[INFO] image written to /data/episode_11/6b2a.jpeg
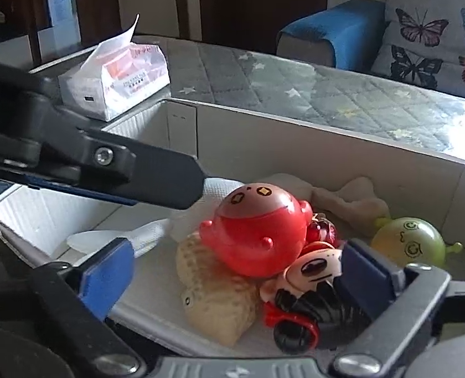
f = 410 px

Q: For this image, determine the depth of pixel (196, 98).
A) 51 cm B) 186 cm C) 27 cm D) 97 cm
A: A
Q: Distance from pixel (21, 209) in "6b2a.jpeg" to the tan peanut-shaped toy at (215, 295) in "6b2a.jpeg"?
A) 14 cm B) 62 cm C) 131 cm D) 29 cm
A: A
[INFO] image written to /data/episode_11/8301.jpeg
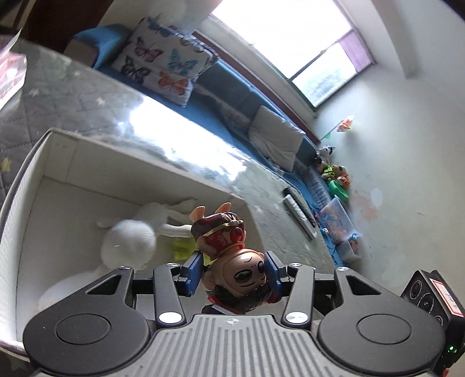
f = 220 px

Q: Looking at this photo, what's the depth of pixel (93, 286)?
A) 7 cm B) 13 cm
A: A
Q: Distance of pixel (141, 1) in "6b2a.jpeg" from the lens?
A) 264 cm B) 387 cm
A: A
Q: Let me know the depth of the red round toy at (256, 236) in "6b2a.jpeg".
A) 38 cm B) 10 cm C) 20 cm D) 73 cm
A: C
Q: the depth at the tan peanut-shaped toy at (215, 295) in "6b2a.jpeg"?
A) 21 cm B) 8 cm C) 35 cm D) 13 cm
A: A
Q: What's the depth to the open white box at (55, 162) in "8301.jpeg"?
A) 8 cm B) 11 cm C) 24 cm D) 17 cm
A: D
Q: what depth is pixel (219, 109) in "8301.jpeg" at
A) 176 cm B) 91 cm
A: A
